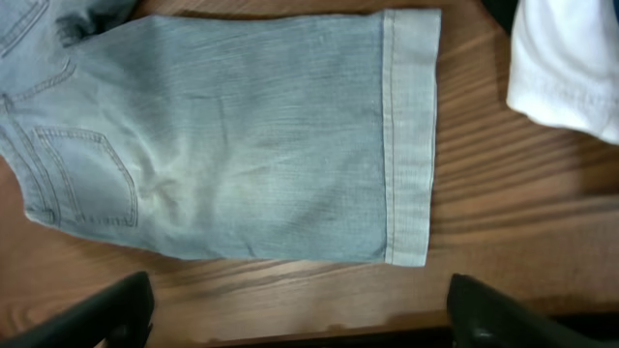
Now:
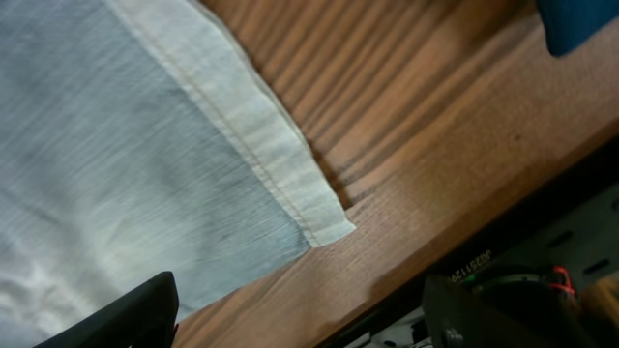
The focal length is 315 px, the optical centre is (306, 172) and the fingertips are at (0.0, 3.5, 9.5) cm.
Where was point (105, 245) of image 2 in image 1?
[235, 175]
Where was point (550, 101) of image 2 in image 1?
[614, 259]
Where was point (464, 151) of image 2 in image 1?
[532, 258]
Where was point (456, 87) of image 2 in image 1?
[555, 213]
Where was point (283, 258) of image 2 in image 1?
[354, 257]
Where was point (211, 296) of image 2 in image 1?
[277, 253]
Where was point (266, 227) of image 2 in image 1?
[365, 228]
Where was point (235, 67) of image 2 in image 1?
[426, 122]
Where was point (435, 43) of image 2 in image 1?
[559, 179]
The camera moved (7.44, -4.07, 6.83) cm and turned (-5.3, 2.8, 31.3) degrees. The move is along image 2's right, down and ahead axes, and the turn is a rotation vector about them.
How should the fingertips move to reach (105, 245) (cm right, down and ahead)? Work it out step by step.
Same point in image 1: (235, 175)
Lens distortion: small
With the camera's turn undone = (235, 175) rotated by (5.3, -2.8, -31.3) degrees = (224, 188)
Disparity in x = 224 - 105 = 119 px
Pixels from centre = 224 - 306 = -82 px
Depth = (focal length × move right - pixels from centre × move ahead) / disparity = (315 × 7.44 - (-82) × 6.83) / 119 = (2343.6 - (-560.06)) / 119 = 2903.66 / 119 = 24.4 cm
Right of the camera = (x - centre x) × depth / focal length = (105 - 306) × 24.4 / 315 = -15.6 cm
Down from the camera = (y - centre y) × depth / focal length = (245 - 172) × 24.4 / 315 = 5.7 cm
Offset = (right, down, depth) - fingertips = (-15.6, 5.7, 24.4) - (0.0, 3.5, 9.5) = (-15.6, 2.2, 14.9) cm
Would closing now pinch that exact spot? no
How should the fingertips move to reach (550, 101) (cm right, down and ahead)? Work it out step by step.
Same point in image 1: (614, 259)
Lens distortion: small
With the camera's turn undone = (614, 259) rotated by (5.3, -2.8, -31.3) degrees = (579, 67)
Disparity in y = 67 - 101 = -34 px
Pixels from centre = 67 - 172 = -105 px
Depth = (focal length × move down - pixels from centre × move ahead) / disparity = (315 × (-4.07) - (-105) × 6.83) / (-34) = (-1282.05 - (-717.15)) / (-34) = -564.9 / (-34) = 16.6 cm
Right of the camera ≈ 13.0 cm
Down from the camera ≈ -3.8 cm
Offset = (right, down, depth) - fingertips = (13.0, -3.8, 16.6) - (0.0, 3.5, 9.5) = (13.0, -7.3, 7.1) cm
Would closing now pinch that exact spot? no
